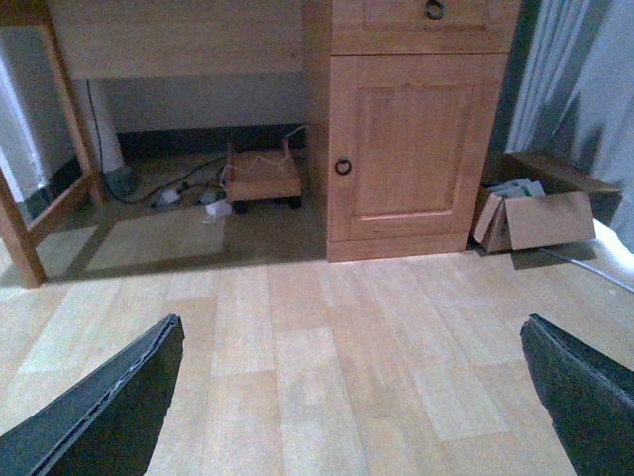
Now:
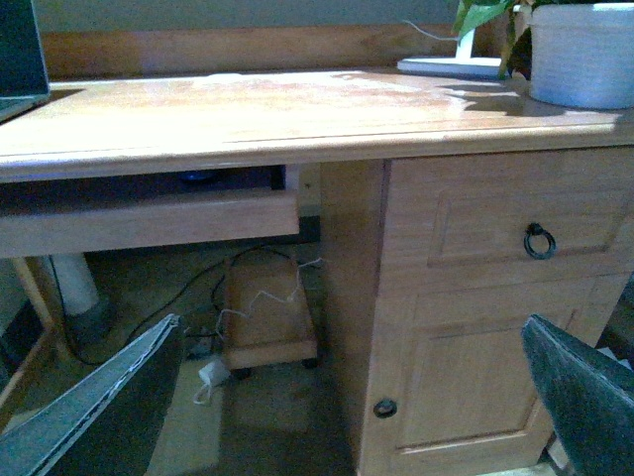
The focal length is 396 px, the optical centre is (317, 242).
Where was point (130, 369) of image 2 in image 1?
on the gripper
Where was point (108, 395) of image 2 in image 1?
on the gripper
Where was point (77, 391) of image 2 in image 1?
on the gripper
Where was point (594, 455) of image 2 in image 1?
on the gripper
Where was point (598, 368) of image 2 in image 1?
on the gripper
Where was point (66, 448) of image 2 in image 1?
on the gripper
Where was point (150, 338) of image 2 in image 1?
on the gripper
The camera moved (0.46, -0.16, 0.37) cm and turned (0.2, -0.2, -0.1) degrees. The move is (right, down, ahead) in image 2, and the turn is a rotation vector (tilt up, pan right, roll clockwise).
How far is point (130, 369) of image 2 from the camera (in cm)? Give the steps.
Match in image 1: it moves with the camera, so can't triangulate
Depth: about 7.7 cm
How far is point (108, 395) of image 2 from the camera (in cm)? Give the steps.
Match in image 1: it moves with the camera, so can't triangulate
Depth: about 7.1 cm
